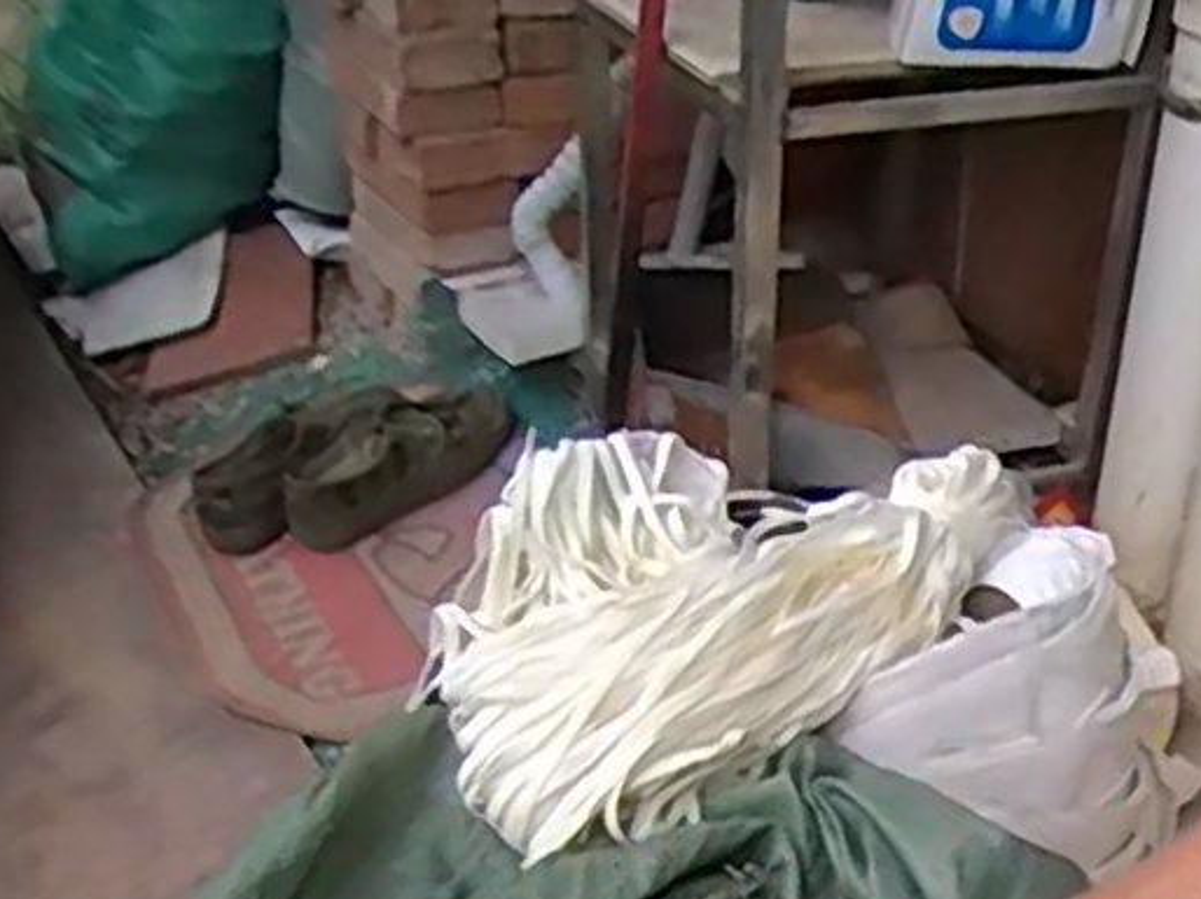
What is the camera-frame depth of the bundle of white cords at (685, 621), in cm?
86.4
